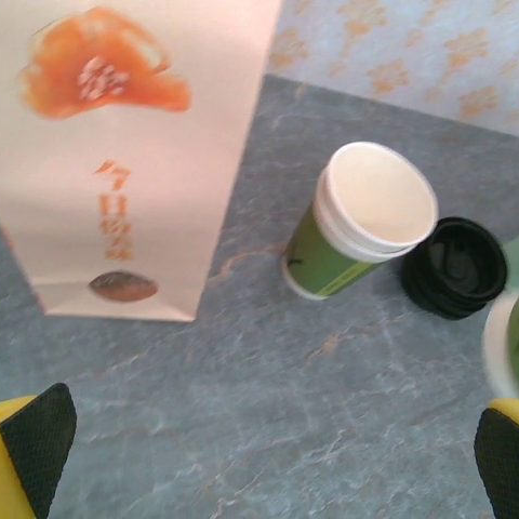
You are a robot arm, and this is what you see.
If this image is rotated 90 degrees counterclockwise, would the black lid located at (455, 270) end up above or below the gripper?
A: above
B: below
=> A
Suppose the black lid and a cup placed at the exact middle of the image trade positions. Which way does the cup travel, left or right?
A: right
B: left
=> A
